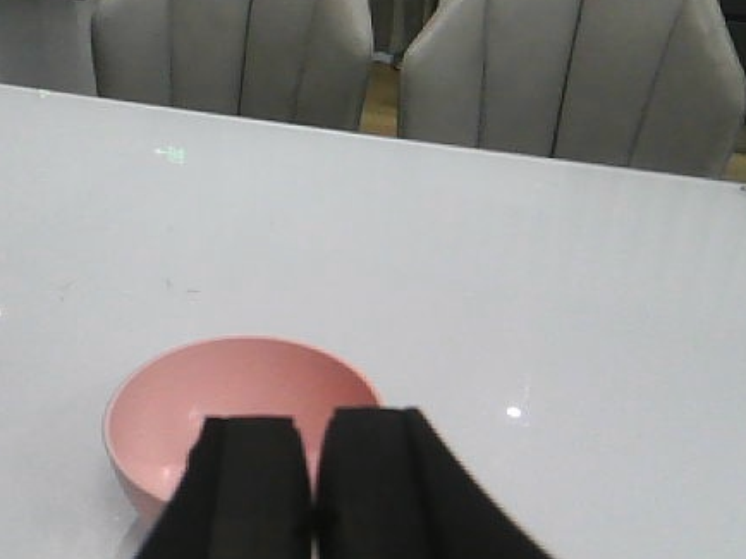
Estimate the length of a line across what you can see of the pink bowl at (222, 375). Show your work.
Physical size ≈ 13.2 cm
Edges: (107, 446), (369, 381)
Size in pixels = √((369 − 107)² + (446 − 381)²) = 270 px
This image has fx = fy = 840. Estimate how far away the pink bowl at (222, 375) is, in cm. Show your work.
Depth = focal length × physical size ÷ size in pixels = 840 × 13.2 ÷ 270 = 41.1 cm
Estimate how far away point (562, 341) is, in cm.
58.0
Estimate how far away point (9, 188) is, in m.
0.765
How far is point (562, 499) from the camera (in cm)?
44.4
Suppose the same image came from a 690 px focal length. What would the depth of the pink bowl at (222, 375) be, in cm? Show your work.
Depth = focal length × physical size ÷ size in pixels = 690 × 13.2 ÷ 270 = 33.7 cm
